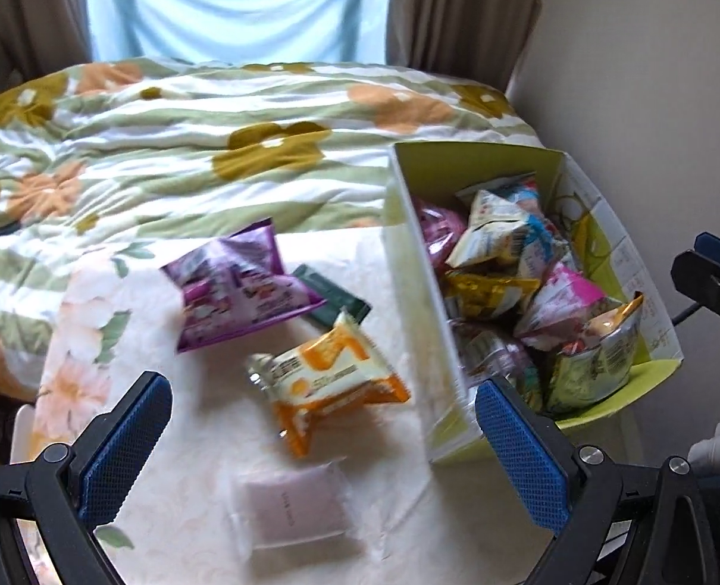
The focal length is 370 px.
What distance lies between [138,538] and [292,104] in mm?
977

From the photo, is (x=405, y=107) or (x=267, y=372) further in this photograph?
(x=405, y=107)

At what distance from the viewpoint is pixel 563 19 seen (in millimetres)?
853

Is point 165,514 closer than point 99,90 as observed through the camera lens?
Yes

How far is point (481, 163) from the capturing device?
0.403 meters

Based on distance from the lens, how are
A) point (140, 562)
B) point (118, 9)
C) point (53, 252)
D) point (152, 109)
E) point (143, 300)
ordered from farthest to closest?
1. point (118, 9)
2. point (152, 109)
3. point (53, 252)
4. point (143, 300)
5. point (140, 562)

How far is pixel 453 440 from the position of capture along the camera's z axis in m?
0.251

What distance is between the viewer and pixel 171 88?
85.5 cm

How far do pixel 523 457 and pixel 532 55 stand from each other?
4.939 ft

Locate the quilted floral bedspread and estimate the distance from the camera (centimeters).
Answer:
(159,147), 77.4 centimeters

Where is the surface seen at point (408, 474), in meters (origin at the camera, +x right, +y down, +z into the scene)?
(0.047, 0.164, 0.303)

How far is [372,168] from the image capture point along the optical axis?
2.630ft

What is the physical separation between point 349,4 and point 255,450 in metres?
1.522

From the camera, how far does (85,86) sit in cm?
79.2

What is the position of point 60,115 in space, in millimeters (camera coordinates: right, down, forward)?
(-897, -536, 738)

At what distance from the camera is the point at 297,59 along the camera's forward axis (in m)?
1.281

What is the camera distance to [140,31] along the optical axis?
1004 mm

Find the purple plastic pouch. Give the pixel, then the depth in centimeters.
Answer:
(237, 290), 30.9 centimeters

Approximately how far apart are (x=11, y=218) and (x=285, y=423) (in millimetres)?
882
